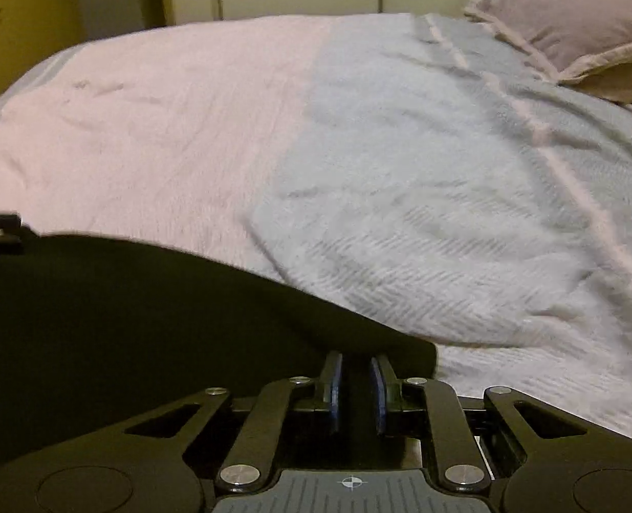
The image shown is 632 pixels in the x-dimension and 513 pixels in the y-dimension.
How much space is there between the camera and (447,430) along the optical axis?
2.63 inches

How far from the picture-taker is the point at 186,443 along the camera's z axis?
0.207 ft

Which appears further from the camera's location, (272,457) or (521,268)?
(521,268)

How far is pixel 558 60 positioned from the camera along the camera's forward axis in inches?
19.41

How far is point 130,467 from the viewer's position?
2.08 inches

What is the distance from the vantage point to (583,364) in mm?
163

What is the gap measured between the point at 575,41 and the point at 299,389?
72.1cm

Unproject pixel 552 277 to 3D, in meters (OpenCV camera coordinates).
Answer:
(0.155, 0.013, 0.211)

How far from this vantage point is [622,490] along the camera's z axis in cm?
3.6

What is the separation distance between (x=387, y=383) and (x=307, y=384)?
2.3cm

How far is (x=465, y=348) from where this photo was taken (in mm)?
186

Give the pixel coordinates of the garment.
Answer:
[96, 328]

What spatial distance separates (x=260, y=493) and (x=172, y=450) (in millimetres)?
21

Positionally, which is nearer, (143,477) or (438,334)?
(143,477)

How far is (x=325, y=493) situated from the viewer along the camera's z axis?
0.05 m

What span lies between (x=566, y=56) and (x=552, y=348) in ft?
1.93

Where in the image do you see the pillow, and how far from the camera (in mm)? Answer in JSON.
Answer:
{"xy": [603, 21], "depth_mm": 423}

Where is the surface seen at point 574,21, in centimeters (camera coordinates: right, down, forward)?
(47.3, -45.2, 47.2)

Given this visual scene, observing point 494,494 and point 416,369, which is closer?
point 494,494
